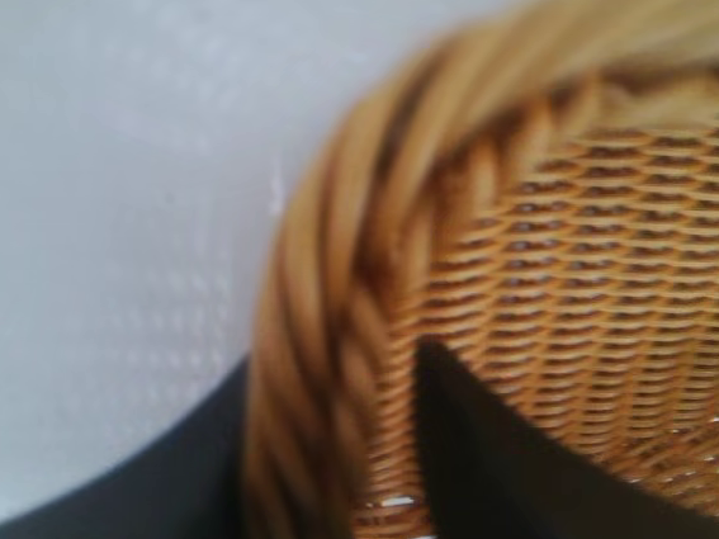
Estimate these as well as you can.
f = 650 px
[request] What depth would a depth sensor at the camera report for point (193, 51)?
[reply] around 139 mm
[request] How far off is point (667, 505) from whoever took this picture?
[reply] around 67 mm
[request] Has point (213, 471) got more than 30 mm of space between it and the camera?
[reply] yes
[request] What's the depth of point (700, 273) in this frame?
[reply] around 196 mm
